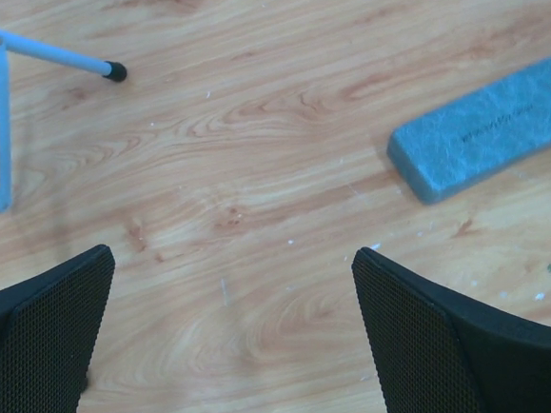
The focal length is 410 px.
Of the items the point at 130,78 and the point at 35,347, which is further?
the point at 130,78

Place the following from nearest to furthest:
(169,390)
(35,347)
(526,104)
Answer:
1. (35,347)
2. (169,390)
3. (526,104)

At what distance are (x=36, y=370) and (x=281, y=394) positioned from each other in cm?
25.9

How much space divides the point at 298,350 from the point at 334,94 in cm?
24.0

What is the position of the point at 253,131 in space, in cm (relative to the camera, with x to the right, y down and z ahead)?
(-2.2, -7.2, 39.7)

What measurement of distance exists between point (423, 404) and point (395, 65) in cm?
37.6

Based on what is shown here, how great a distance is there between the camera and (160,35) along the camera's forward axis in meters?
0.44

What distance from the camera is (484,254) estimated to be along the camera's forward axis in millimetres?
349

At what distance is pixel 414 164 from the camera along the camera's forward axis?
1.121 ft

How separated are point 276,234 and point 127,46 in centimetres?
27.5

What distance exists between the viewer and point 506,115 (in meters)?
0.35

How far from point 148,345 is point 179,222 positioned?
0.11 m

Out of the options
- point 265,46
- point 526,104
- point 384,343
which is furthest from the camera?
point 265,46

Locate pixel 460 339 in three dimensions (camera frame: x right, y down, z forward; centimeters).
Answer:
(3.6, 2.6, 8.4)

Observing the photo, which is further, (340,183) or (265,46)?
(265,46)

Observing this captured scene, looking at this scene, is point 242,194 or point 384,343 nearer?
point 384,343

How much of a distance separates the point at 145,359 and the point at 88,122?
0.802 ft

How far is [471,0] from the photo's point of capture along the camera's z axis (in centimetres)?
44.0

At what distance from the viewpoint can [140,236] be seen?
1.198ft

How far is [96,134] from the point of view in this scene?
404 mm

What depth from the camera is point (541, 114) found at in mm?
352

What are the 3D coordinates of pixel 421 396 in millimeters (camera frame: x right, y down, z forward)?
(34, 44, 100)

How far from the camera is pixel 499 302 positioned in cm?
33.6
